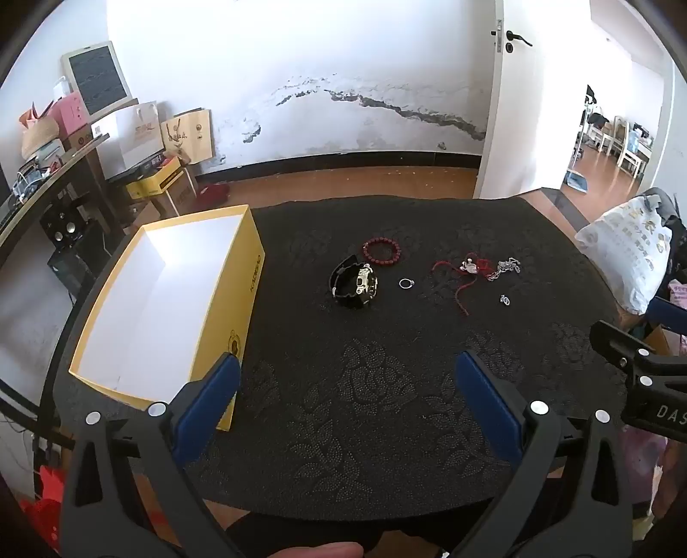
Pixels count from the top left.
**Question:** Quick check: the watch at x=354, y=280 wider than 10 cm? Reply YES or NO.
**Answer:** NO

**Question:** In three-dimensional space, how far apart are the yellow box at x=175, y=303 and the watch at x=354, y=280?
**Answer:** 31.4 cm or so.

